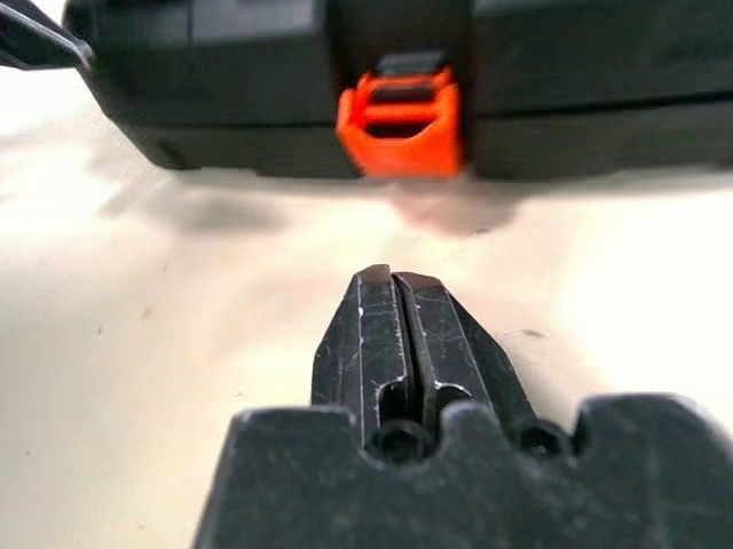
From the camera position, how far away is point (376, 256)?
0.419 ft

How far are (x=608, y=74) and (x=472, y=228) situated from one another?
48mm

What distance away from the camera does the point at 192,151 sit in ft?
0.522

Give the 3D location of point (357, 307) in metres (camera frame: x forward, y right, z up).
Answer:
(0.075, 0.000, -0.006)

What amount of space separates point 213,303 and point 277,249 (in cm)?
2.4

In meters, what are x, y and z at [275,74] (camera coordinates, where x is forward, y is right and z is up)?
(0.119, -0.022, 0.052)

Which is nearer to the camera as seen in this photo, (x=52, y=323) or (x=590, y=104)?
(x=590, y=104)

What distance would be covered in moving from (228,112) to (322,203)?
0.127 ft

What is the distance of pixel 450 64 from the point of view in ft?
0.361

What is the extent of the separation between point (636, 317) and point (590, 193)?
4.0 centimetres

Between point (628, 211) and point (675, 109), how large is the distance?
26 mm

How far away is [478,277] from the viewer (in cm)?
11.7

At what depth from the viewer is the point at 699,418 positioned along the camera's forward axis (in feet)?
0.155

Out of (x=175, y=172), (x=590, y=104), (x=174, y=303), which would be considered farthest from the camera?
(x=175, y=172)

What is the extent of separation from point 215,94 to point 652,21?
107 millimetres

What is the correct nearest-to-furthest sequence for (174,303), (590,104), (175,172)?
(590,104) < (174,303) < (175,172)

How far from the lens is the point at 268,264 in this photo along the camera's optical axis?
0.436 ft

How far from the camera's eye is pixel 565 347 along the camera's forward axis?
0.328 ft

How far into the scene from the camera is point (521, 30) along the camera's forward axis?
94 millimetres

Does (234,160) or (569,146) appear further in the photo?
(234,160)

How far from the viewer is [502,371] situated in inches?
2.50

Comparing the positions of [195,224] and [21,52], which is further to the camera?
[195,224]

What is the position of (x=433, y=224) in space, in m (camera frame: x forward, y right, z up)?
(0.132, 0.021, 0.014)
